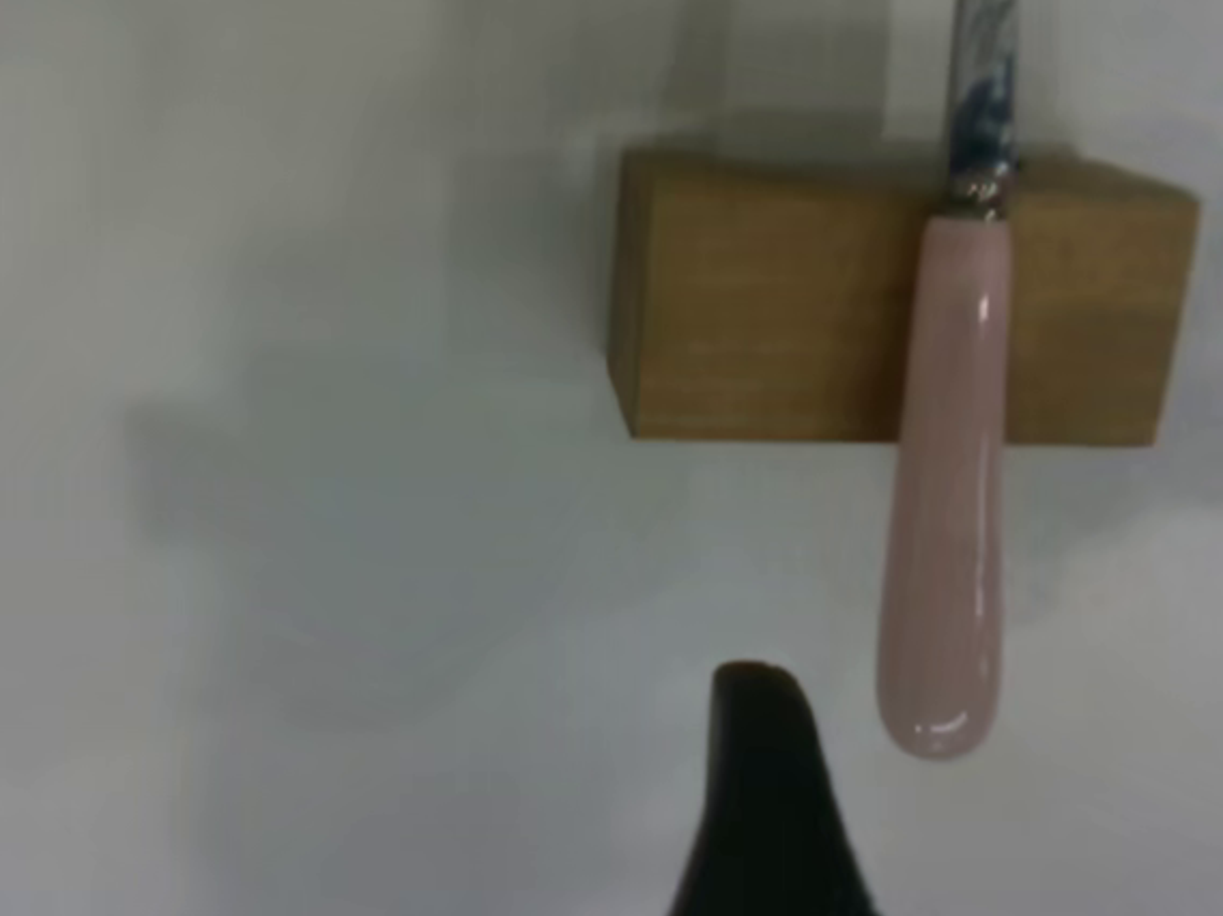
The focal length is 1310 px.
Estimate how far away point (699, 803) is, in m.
0.198
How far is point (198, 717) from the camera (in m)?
0.184
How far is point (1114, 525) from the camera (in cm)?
18.7
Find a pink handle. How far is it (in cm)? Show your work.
Location: (940, 609)
Edge pixels: (937, 758), (952, 220)
Size in the image = √((952 − 937)² + (758 − 220)²) = 538 px
Actual size ≈ 5.8 cm
Depth = focal length × actual size / size in the image = 1310 × 5.8 / 538 = 14.1 cm
